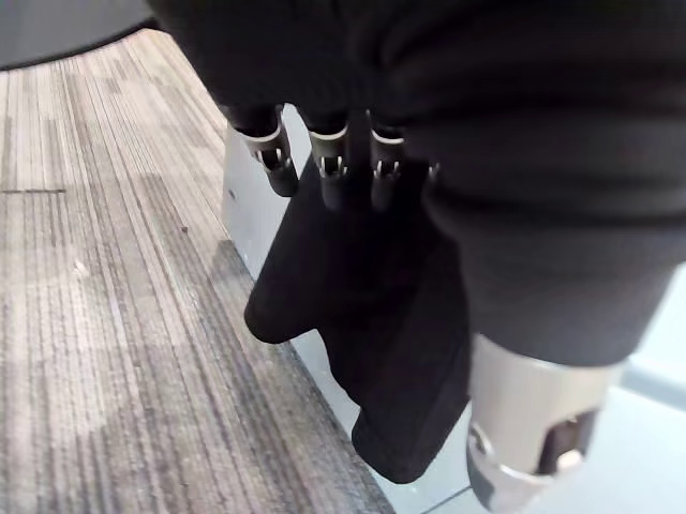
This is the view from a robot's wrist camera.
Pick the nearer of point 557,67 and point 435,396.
Point 557,67.

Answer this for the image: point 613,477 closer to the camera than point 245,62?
No.

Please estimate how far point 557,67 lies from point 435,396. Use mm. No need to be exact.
About 154 mm.

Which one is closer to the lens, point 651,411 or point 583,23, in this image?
Point 583,23.

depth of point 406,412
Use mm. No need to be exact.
About 176 mm.

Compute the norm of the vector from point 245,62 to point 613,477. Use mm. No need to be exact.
About 193 mm.

